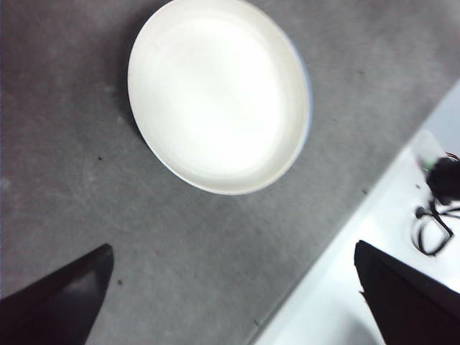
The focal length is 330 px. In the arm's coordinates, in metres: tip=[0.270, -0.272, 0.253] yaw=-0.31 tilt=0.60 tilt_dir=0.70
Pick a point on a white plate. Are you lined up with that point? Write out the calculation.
White plate: at (219, 89)
Going straight down, the gripper lands at: (161, 232)
Gap right in the picture ≈ 0.057 m
Gap up in the picture ≈ 0.156 m
Picture right, in the arm's axes = (cos(yaw), sin(yaw)) = (cos(-0.31), sin(-0.31)) = (0.952, -0.305)
Picture up, in the arm's axes = (-sin(yaw), cos(yaw)) = (0.305, 0.952)
Move = gap right × picture right + gap up × picture up = 0.057 × (0.952, -0.305) + 0.156 × (0.305, 0.952) = (0.102, 0.131) m
Target = tip + move = (0.270, -0.272) + (0.102, 0.131) = (0.372, -0.141) m
Length of the move = √(0.102² + 0.131²) = 0.166 m
Lined up (within 0.02 m)? 0.166 ≥ 0.02, so no
